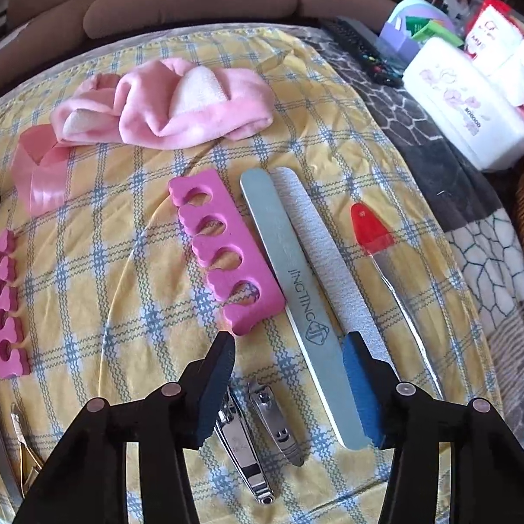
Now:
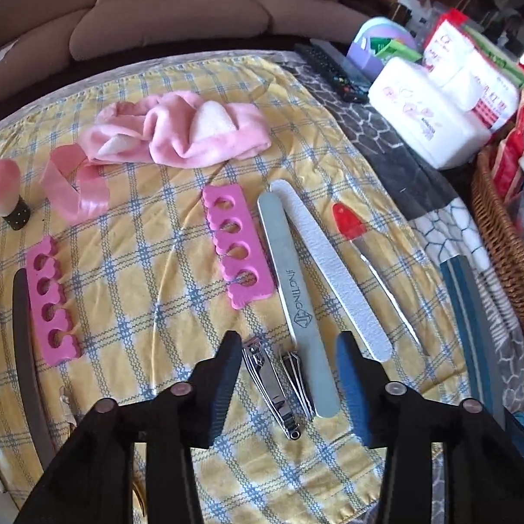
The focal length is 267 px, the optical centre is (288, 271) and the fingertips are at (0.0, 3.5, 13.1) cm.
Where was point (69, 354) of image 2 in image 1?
[16, 370]
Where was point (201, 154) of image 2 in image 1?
[182, 132]
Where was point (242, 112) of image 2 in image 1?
[238, 79]
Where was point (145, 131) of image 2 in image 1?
[116, 104]
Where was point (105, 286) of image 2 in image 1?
[55, 295]
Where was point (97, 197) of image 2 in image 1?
[54, 185]
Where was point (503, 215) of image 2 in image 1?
out of view
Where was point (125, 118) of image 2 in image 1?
[104, 91]
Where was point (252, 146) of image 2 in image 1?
[247, 121]
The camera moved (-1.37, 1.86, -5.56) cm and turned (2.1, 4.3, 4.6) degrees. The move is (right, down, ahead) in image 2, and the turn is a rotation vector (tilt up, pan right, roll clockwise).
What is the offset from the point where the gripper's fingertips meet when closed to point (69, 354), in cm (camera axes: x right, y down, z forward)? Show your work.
Same point in image 1: (16, 370)
Lens distortion: too large to triangulate
Depth by eye ~ 12.5 cm
Right of the camera ~ -14.5 cm
Down from the camera ~ 5.5 cm
Offset = (right, down, depth) - fingertips = (-14.5, 5.5, 12.5) - (0.0, 3.5, 13.1) = (-14.5, 2.0, -0.6) cm
Between the fingers? no
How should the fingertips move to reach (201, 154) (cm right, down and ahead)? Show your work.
Same point in image 1: (182, 132)
Lens distortion: too large to triangulate
Depth by eye ~ 19.3 cm
Right of the camera ~ -7.0 cm
Down from the camera ~ -9.4 cm
Offset = (right, down, depth) - fingertips = (-7.0, -9.4, 19.3) - (0.0, 3.5, 13.1) = (-7.0, -12.9, 6.2) cm
Between the fingers? no
